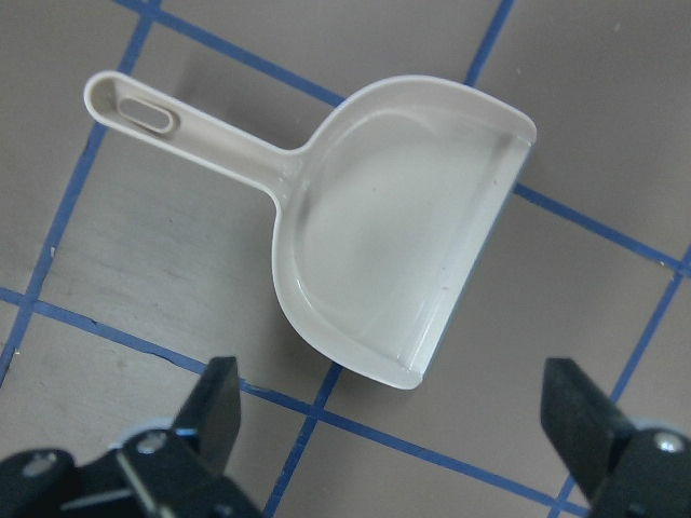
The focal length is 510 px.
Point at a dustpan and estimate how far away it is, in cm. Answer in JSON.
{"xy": [400, 260], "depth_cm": 38.7}
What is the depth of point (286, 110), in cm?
37.5
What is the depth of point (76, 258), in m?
0.374
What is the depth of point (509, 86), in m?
0.383
